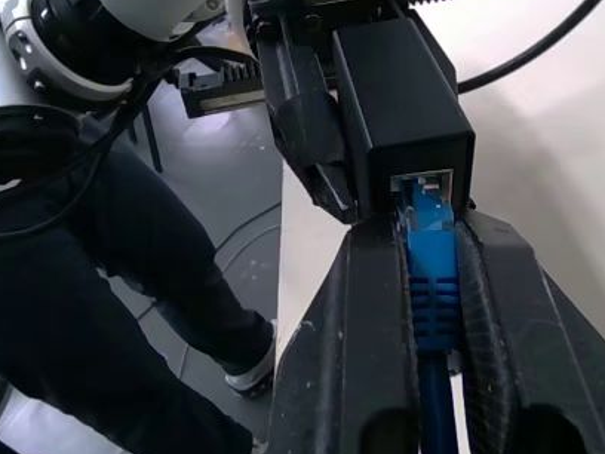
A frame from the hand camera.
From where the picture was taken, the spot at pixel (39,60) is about 267mm away.
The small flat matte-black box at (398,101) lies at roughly 101mm from the camera.
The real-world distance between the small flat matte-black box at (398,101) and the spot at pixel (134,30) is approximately 188mm.
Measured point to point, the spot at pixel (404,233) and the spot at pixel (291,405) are 31mm apart.
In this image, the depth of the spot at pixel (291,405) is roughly 63mm.
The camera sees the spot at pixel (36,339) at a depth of 669mm.
